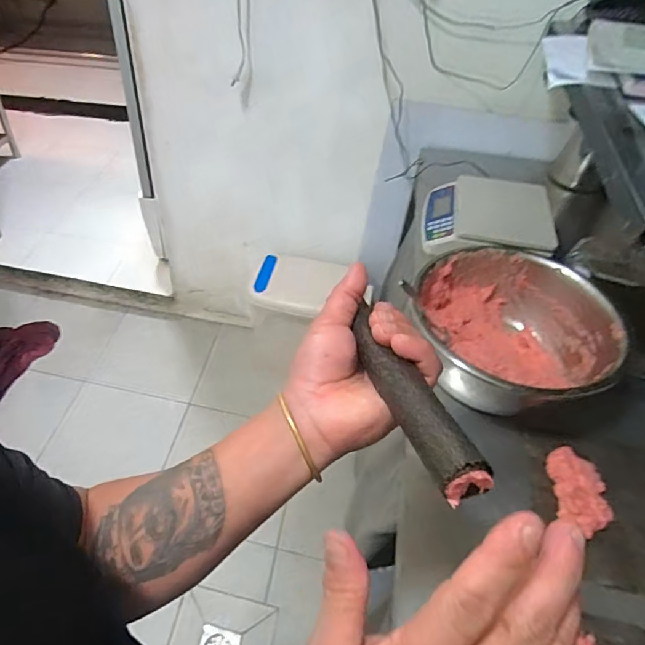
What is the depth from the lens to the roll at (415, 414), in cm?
31.3
